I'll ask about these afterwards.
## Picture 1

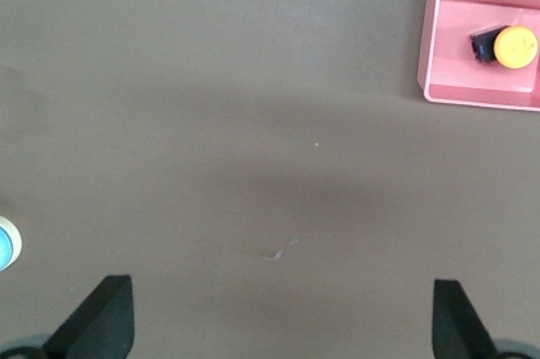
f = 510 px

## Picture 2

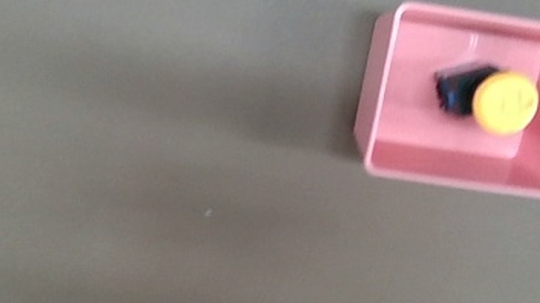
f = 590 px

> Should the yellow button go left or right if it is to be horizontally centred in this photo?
Left.
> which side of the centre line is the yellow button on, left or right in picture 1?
Right.
